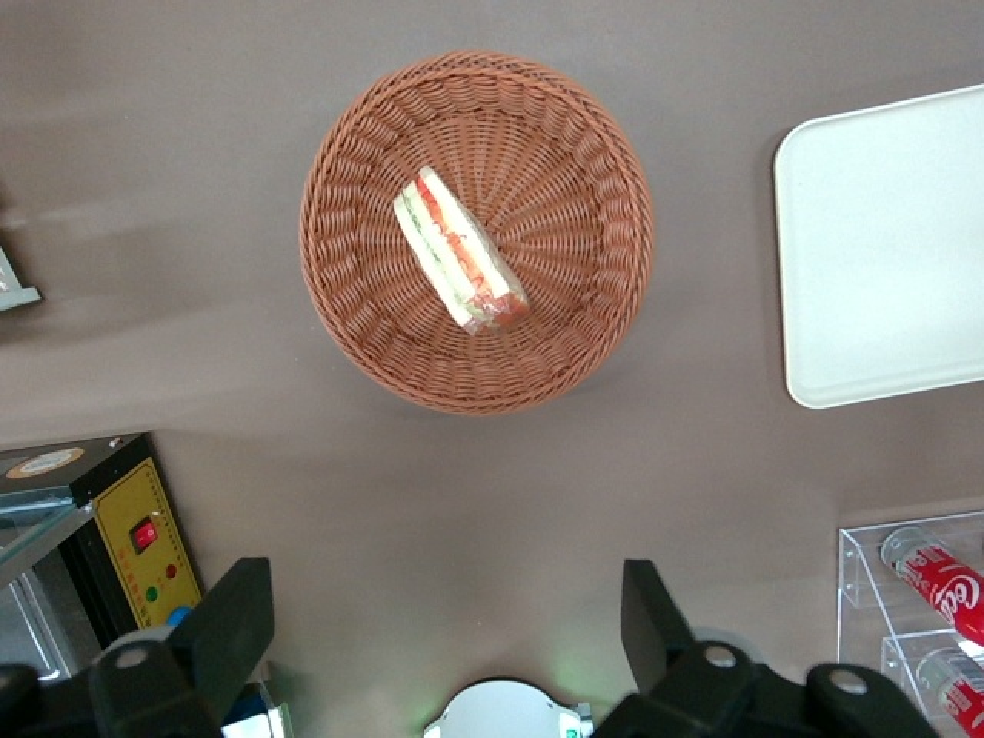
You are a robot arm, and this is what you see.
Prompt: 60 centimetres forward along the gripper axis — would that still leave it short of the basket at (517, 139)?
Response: no

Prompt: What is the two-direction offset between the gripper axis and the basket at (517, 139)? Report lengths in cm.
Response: I'd say 3.2 centimetres right and 19.4 centimetres up.

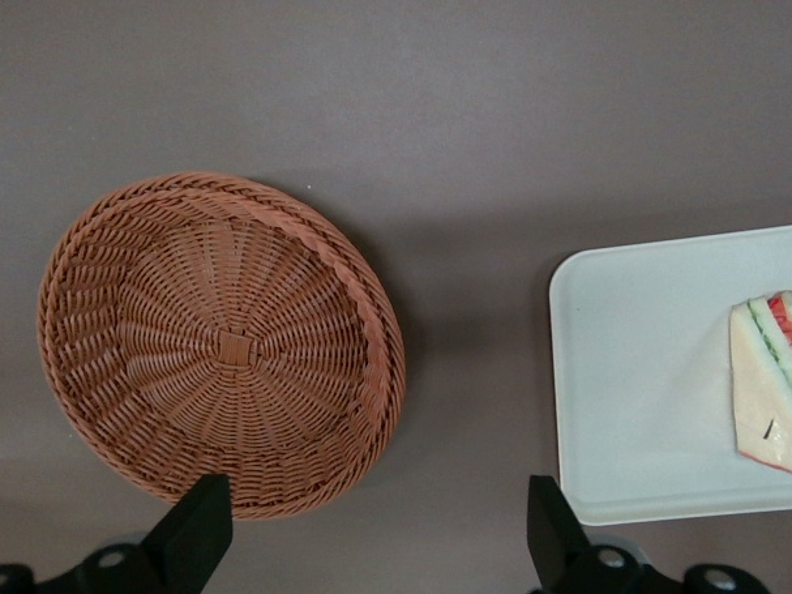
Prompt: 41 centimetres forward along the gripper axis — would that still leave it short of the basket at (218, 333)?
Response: no

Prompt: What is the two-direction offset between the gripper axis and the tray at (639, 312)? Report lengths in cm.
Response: I'd say 19.7 centimetres right and 1.5 centimetres up.

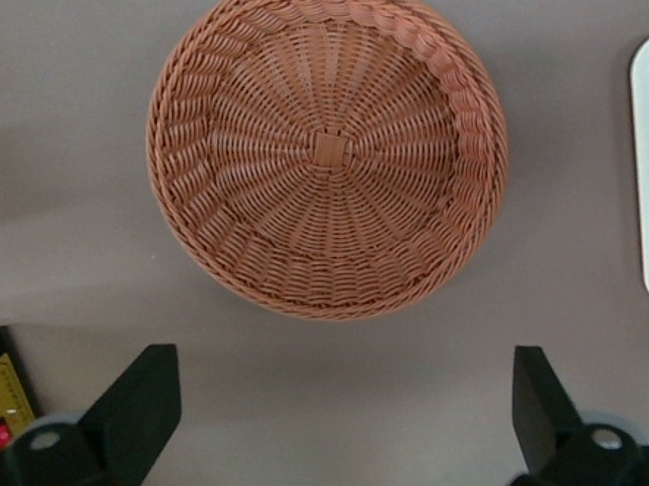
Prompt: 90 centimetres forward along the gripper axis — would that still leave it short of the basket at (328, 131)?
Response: no

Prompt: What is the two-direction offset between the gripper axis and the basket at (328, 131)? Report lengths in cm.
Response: I'd say 4.3 centimetres left and 3.1 centimetres up.

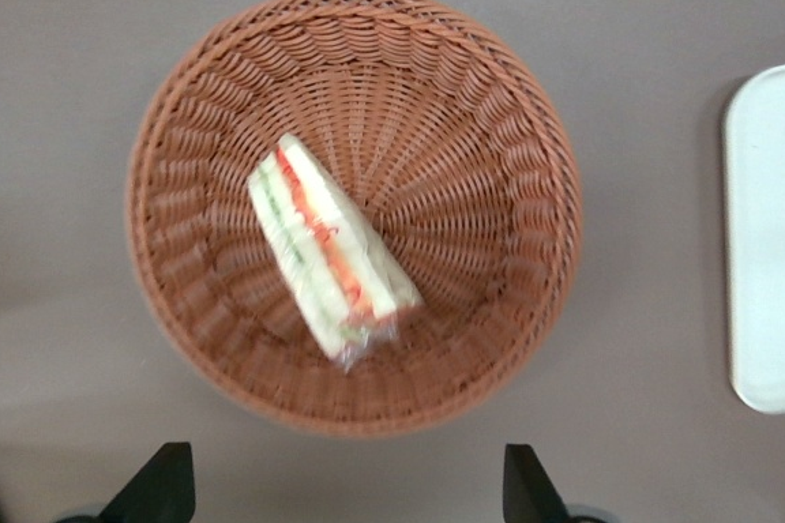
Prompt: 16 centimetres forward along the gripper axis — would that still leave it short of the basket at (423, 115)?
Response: yes

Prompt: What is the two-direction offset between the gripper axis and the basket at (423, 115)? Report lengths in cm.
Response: I'd say 3.4 centimetres right and 13.1 centimetres up.

